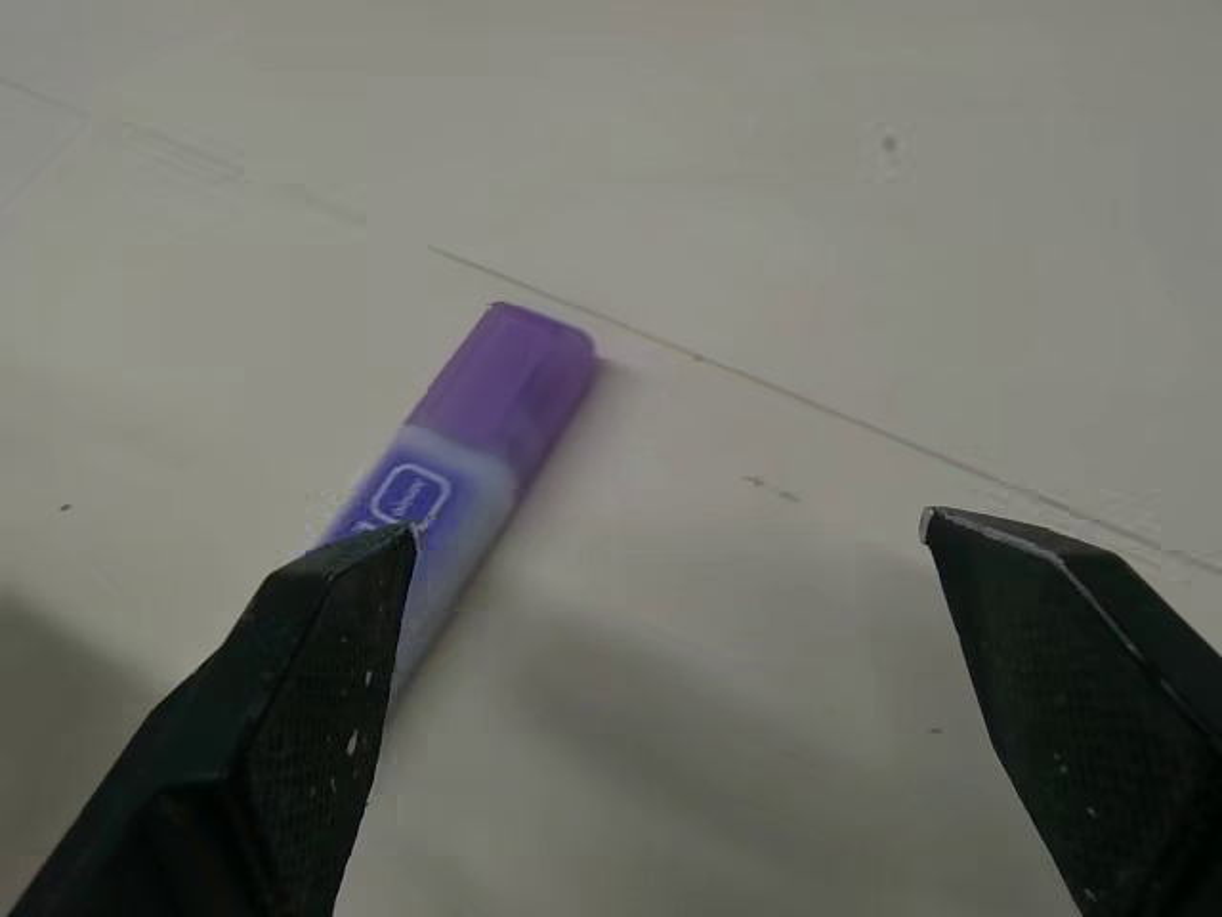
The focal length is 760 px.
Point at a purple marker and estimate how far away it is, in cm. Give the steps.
Position in the image: (455, 469)
Edge pixels: (385, 451), (502, 523)
Apparent size = sqrt((502 - 385)^2 + (523 - 451)^2) = 137 px
Real size: about 2.6 cm
Distance = focal length * real size / apparent size = 760 * 2.6 / 137 = 14.4 cm
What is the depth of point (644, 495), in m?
0.148
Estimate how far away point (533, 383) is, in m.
0.150
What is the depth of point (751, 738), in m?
0.116
